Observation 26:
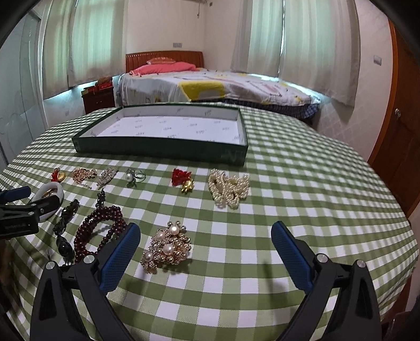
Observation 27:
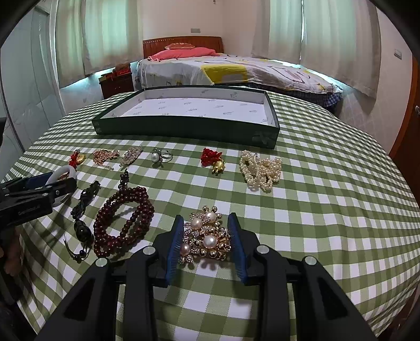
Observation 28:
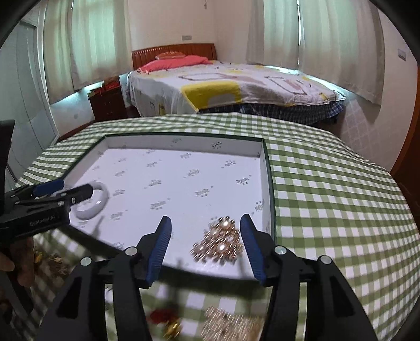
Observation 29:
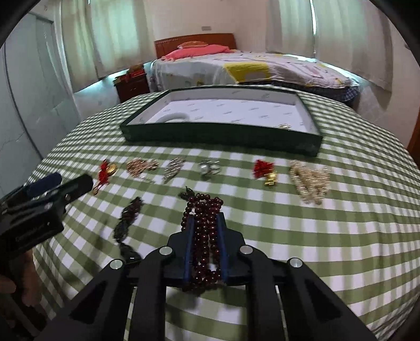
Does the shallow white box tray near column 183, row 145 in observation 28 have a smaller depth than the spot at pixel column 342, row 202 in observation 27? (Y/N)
N
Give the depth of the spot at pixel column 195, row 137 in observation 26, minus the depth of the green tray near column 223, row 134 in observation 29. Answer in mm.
89
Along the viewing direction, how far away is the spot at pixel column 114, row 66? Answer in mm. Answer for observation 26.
1710
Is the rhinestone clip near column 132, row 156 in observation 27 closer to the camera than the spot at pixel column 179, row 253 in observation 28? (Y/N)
N
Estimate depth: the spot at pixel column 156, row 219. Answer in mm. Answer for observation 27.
135
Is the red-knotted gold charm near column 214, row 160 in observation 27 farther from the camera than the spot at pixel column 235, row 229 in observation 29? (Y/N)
Y
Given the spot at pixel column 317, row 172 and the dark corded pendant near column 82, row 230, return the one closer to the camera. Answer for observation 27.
dark corded pendant near column 82, row 230
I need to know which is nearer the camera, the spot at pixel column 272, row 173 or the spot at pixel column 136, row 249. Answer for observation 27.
spot at pixel column 136, row 249
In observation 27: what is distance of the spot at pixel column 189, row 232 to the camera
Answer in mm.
116
